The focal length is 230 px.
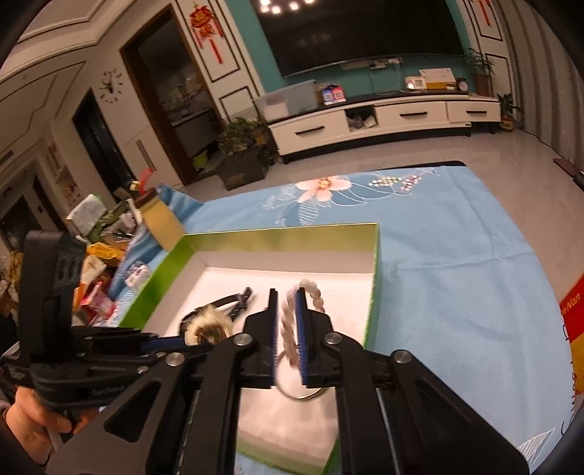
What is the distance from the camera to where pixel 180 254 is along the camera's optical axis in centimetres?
30.8

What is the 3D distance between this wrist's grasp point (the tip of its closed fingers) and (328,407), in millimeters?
112

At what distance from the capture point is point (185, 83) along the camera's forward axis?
3.031 metres

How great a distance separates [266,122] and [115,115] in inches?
88.03

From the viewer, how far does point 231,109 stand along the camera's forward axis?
183.5cm

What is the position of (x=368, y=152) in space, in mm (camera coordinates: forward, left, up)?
(1547, -606, 650)

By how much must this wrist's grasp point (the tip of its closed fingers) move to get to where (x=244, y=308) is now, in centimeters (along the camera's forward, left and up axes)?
(13.0, 5.5, -4.9)

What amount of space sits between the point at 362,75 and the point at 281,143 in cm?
94.1

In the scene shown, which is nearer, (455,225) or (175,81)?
(455,225)

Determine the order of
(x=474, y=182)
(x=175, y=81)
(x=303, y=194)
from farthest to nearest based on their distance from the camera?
(x=175, y=81), (x=303, y=194), (x=474, y=182)

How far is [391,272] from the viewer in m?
0.232

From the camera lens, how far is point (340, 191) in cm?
40.0

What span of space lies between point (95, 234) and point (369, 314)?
77.7 centimetres

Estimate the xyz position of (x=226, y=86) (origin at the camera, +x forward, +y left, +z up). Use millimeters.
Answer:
(1683, 576, 1401)

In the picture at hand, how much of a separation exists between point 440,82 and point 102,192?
472.8 cm

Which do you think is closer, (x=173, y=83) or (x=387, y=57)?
(x=387, y=57)

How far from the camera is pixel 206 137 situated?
3196 mm

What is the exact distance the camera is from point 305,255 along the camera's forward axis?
25.3 cm

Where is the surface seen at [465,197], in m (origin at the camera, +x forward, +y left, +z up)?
(0.268, -0.278, 0.063)

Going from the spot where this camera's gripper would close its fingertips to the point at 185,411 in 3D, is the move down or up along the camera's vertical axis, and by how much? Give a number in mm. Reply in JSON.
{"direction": "down", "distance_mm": 18}

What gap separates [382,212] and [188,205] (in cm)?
45.7

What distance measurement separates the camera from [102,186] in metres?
2.776

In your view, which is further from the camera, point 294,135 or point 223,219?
point 294,135

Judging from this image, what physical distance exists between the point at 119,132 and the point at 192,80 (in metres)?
1.728

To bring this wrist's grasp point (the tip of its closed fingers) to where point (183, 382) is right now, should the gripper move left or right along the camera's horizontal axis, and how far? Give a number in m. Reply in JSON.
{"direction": "left", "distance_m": 0.035}

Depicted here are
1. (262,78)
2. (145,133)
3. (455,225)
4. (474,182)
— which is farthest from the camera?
(145,133)

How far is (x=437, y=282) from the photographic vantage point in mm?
198
